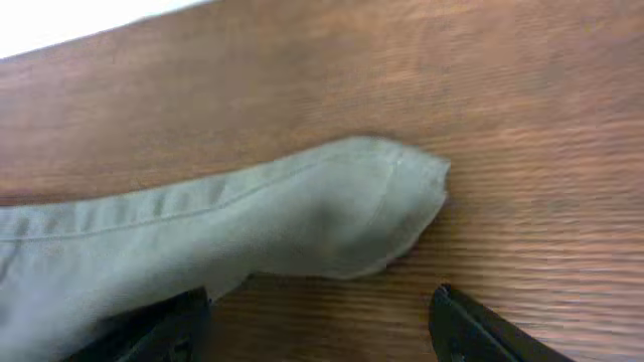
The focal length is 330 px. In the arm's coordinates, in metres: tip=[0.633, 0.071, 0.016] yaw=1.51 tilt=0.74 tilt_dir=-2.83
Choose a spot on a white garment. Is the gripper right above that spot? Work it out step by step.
White garment: pixel (320, 212)
Spot straight below the gripper: (339, 292)
Error right in the picture ~ -0.005 m
Error up in the picture ~ 0.028 m
Picture right, in the arm's axes = (cos(yaw), sin(yaw)) = (cos(1.51), sin(1.51)) = (0.061, 0.998)
Picture up, in the arm's axes = (-sin(yaw), cos(yaw)) = (-0.998, 0.061)
Move = error right * picture right + error up * picture up = -0.005 * (0.061, 0.998) + 0.028 * (-0.998, 0.061) = (-0.028, -0.003) m
Target = tip + move = (0.633, 0.071) + (-0.028, -0.003) = (0.605, 0.068) m
Distance to move = sqrt((-0.028)**2 + (-0.003)**2) = 0.028 m
Lined up (within 0.02 m)? 0.028 >= 0.02, so no
